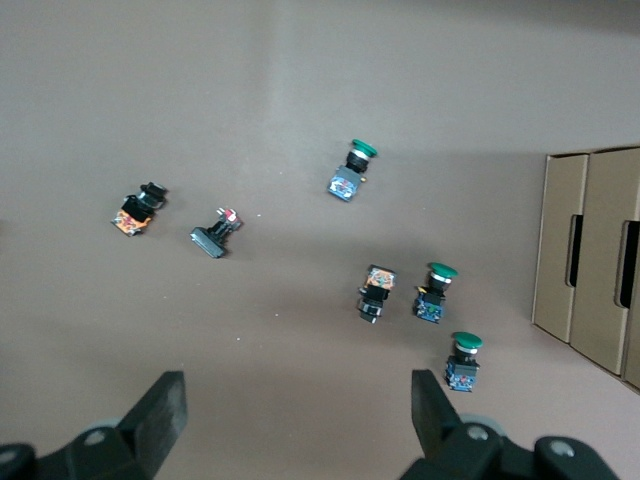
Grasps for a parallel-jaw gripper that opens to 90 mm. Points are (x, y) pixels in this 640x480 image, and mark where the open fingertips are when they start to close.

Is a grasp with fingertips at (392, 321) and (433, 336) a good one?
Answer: No

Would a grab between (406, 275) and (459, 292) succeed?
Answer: Yes

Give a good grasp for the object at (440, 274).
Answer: [[411, 284], [449, 295]]

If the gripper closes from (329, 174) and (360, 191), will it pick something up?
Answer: Yes

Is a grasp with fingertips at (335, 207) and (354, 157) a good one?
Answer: No

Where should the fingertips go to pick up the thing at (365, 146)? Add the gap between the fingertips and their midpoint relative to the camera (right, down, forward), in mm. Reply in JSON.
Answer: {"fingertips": [[333, 161], [371, 182]], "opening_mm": 59, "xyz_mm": [41, -95, 529]}

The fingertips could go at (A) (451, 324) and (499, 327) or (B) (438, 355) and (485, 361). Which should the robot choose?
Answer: B

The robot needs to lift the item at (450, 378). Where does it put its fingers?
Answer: [[442, 356], [480, 362]]

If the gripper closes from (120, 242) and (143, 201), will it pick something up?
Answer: No

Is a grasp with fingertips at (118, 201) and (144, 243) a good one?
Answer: Yes

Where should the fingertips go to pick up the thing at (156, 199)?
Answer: [[126, 193], [160, 220]]

